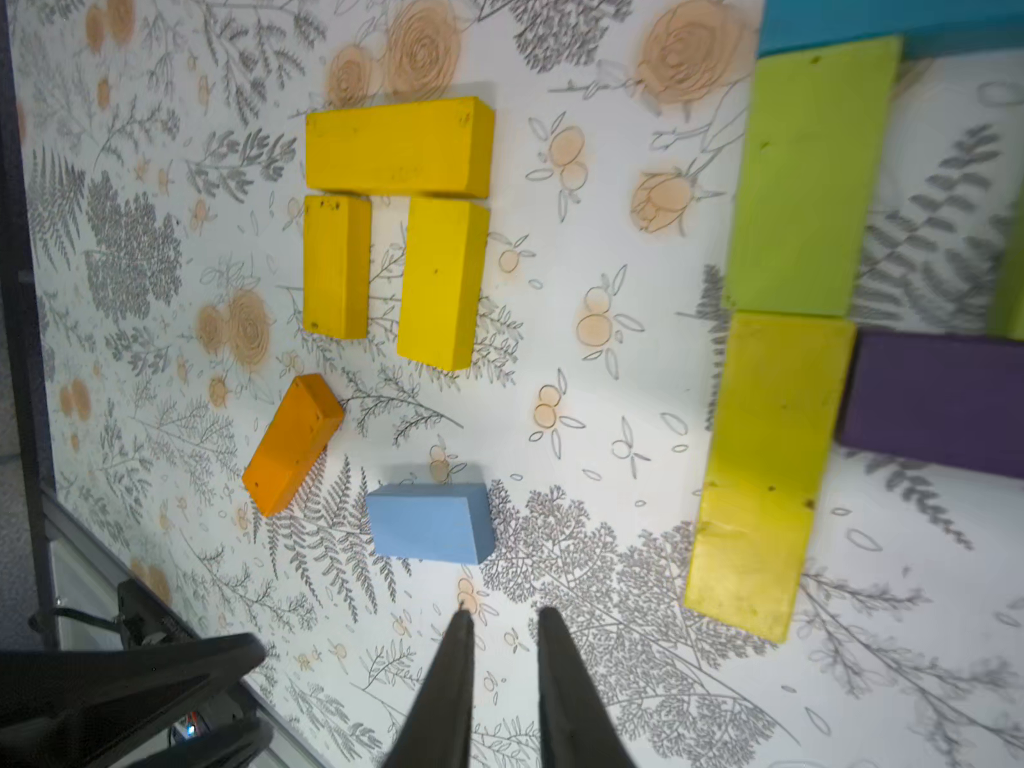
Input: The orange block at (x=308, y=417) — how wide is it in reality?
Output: Something like 1.3 inches.
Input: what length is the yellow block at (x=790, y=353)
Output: It comes to about 3.4 inches.
